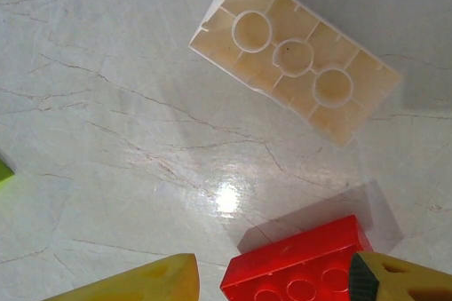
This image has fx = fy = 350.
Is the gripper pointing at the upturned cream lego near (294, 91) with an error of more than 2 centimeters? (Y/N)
Y
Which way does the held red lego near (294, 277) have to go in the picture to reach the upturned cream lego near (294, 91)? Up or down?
Up
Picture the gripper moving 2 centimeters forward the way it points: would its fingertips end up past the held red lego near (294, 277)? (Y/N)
N
